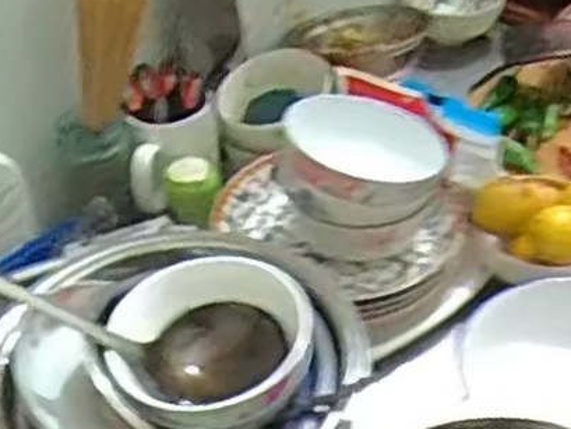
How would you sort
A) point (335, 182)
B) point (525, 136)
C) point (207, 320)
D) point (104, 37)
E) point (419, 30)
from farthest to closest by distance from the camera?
point (419, 30)
point (525, 136)
point (104, 37)
point (335, 182)
point (207, 320)

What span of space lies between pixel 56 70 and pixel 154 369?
32.1 cm

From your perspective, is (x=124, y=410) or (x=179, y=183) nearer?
(x=124, y=410)

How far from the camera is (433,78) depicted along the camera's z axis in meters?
1.027

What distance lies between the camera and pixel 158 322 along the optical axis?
66.3 cm

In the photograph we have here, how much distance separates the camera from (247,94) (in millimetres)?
942

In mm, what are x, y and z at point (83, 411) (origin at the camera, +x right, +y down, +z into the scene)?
(-129, 125, 591)

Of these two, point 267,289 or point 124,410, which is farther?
point 267,289

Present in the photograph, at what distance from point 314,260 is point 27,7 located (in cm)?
31.7

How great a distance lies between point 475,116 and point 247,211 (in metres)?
0.208

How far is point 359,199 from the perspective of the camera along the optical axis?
0.684 meters

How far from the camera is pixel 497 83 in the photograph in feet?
3.238

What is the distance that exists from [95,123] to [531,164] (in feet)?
1.338

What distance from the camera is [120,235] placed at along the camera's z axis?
787mm

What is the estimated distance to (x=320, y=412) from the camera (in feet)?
1.879

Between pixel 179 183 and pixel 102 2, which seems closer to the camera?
pixel 102 2

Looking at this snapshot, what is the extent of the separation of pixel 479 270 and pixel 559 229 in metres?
0.071

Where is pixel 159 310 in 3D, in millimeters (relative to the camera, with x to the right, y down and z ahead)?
(-89, 68, 660)

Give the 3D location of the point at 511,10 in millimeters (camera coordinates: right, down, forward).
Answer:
(268, -241, 1121)

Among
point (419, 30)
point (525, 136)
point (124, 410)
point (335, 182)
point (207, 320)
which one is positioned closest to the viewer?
point (124, 410)

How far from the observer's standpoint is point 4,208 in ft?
2.445

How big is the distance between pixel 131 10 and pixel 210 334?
0.904 ft

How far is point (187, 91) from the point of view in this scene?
2.799ft
